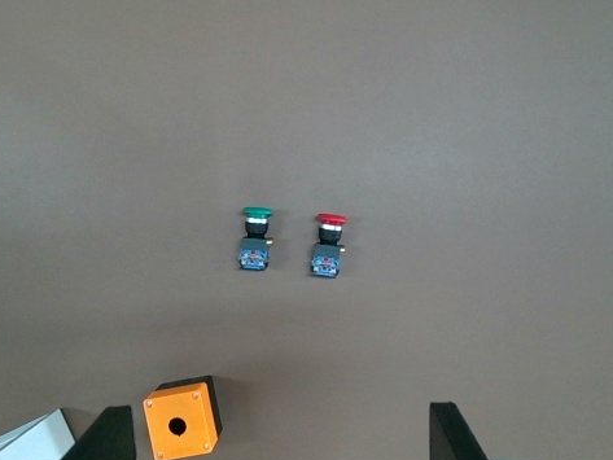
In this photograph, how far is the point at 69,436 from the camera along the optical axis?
2.200 ft

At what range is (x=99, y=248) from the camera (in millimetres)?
672

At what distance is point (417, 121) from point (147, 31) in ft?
1.23

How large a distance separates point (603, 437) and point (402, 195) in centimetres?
41.2

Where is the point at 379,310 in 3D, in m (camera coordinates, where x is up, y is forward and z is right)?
(-0.105, 0.654, 0.095)

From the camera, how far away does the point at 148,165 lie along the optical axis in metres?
0.67

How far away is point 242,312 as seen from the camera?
0.66 meters

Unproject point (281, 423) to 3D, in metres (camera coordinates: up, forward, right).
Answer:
(-0.256, 0.665, -0.032)

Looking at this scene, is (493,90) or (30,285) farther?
(30,285)

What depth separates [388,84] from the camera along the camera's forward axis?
64.4cm

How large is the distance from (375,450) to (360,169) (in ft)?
1.22

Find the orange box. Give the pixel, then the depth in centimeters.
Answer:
(179, 420), 62.1 centimeters

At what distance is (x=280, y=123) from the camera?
0.65m

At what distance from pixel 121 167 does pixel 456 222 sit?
44.6cm

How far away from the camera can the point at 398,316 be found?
2.141 ft

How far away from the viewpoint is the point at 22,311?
2.230 feet
